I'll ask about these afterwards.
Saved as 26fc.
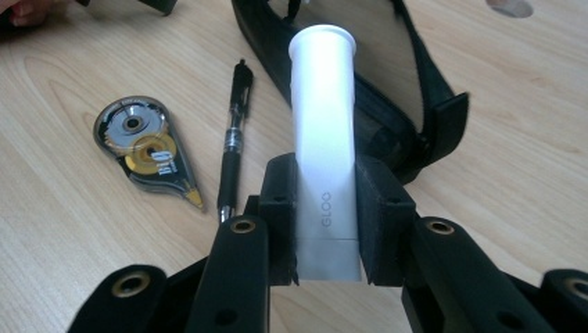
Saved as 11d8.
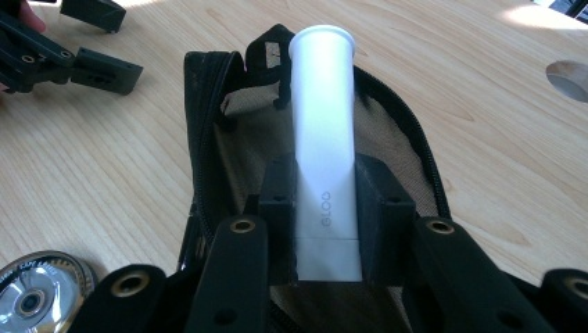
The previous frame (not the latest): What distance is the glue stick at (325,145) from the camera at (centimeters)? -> 10.3 cm.
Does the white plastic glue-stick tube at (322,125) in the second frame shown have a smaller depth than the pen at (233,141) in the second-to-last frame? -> Yes.
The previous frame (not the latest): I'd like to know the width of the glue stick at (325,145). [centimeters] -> 2.0 cm.
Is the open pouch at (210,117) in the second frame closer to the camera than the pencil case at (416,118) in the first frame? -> Yes.
